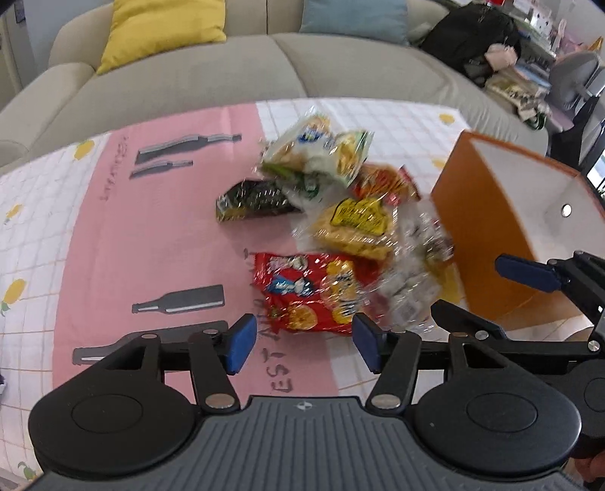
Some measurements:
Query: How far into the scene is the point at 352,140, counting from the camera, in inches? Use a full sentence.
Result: The distance from the camera to the point at 352,140 is 12.2in.
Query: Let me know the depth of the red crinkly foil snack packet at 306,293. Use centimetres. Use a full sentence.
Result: The red crinkly foil snack packet at 306,293 sits 24.1cm from the camera.
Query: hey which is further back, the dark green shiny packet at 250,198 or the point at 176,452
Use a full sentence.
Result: As for the dark green shiny packet at 250,198 and the point at 176,452, the farther away is the dark green shiny packet at 250,198.
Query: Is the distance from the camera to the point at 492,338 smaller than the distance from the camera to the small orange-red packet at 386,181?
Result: yes
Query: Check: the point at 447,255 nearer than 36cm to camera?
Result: yes
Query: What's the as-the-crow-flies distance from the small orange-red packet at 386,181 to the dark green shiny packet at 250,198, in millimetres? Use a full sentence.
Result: The small orange-red packet at 386,181 and the dark green shiny packet at 250,198 are 160mm apart.
